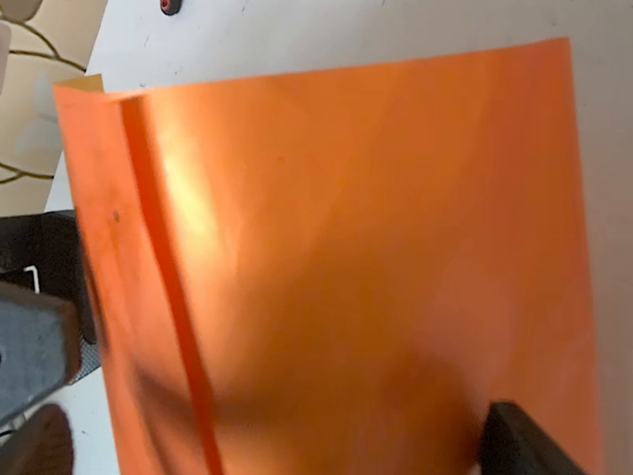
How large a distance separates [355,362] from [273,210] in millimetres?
26

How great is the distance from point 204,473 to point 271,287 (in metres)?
0.032

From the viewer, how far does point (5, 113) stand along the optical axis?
60.4 cm

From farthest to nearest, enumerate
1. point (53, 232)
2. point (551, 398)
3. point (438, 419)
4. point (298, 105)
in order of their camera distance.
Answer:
point (53, 232), point (551, 398), point (438, 419), point (298, 105)

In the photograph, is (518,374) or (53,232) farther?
(53,232)

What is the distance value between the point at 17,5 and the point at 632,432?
0.677m

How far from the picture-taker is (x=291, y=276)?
0.079 metres

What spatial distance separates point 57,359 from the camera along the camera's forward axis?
0.375ft

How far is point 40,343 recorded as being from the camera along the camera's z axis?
0.373 feet

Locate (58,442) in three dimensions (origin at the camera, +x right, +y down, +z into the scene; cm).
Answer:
(-4.8, 3.4, 10.1)

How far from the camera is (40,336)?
0.113 metres

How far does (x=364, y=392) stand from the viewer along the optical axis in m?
0.088

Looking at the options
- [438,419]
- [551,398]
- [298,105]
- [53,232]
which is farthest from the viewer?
[53,232]

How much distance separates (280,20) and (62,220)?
7.44 inches

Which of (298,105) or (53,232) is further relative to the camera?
(53,232)

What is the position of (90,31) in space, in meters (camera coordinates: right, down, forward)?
(-0.298, -0.252, 0.639)

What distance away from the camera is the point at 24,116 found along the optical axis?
62.0 cm

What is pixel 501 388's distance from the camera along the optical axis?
0.352 feet

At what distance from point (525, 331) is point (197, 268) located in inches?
2.64

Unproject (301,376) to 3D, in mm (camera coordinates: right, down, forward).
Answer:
(-3, 18, 83)

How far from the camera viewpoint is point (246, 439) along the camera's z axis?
85mm

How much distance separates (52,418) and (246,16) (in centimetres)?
31.5
